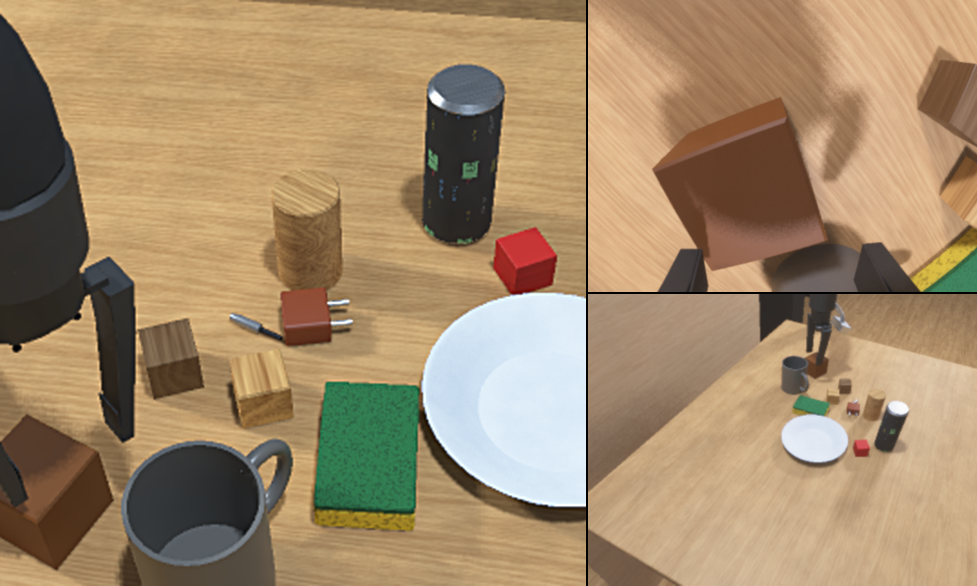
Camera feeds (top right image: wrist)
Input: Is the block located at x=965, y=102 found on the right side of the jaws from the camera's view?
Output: Yes
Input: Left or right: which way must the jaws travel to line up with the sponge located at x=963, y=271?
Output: I'd say right.
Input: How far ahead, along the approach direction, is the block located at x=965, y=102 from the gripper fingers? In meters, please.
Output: About 0.029 meters along the axis.
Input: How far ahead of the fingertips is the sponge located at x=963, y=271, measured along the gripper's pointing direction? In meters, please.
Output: 0.037 meters in the pointing direction.
